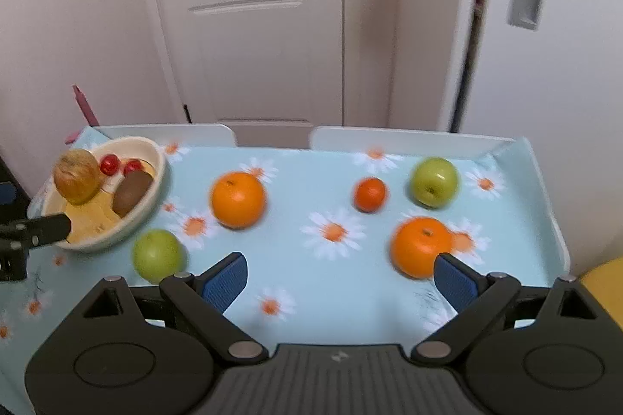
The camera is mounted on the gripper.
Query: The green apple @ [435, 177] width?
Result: About 5.5 cm across.
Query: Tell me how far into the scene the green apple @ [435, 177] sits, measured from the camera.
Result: 32.4 cm, roughly.
